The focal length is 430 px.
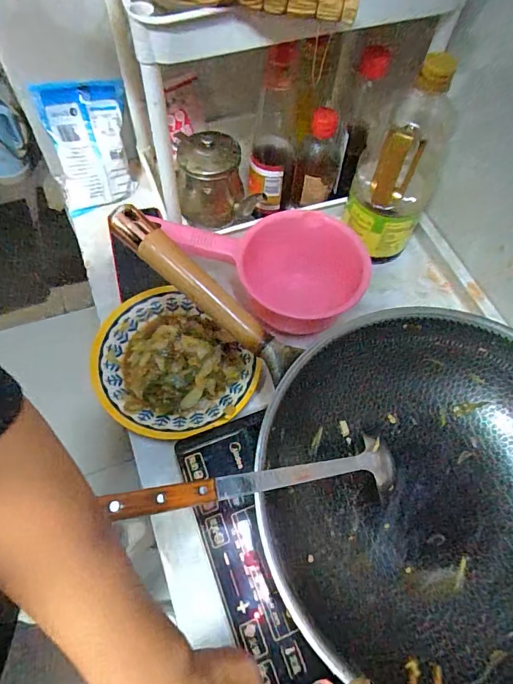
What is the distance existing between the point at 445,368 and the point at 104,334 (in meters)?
0.396

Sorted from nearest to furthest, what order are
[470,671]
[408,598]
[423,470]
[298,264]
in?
1. [470,671]
2. [408,598]
3. [423,470]
4. [298,264]

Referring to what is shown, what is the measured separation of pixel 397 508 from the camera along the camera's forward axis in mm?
426

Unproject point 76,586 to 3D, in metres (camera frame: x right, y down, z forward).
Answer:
(-0.094, 0.127, 0.225)

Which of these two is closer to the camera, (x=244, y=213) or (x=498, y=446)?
(x=498, y=446)

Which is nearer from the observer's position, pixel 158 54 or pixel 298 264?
pixel 158 54

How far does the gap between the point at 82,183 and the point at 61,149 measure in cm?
4.8

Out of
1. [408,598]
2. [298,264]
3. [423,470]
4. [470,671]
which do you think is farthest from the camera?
[298,264]

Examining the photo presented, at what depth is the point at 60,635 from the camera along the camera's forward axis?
8.65 inches

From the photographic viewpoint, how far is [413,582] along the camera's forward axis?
0.392 m

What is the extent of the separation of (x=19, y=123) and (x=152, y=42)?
4.741 feet

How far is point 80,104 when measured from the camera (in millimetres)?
585

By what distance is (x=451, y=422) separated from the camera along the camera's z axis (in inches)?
18.15

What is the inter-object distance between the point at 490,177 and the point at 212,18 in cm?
38.8

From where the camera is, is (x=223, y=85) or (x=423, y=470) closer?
(x=423, y=470)

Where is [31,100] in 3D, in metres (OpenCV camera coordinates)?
(-0.298, -0.319, 0.571)

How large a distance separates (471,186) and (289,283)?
267 millimetres

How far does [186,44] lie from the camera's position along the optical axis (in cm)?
37.3

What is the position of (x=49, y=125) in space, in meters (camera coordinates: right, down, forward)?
(-0.282, -0.295, 0.588)

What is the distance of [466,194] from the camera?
0.570 m

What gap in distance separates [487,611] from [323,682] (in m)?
0.154

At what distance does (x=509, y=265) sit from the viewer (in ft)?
1.723

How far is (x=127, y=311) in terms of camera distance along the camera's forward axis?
1.760ft
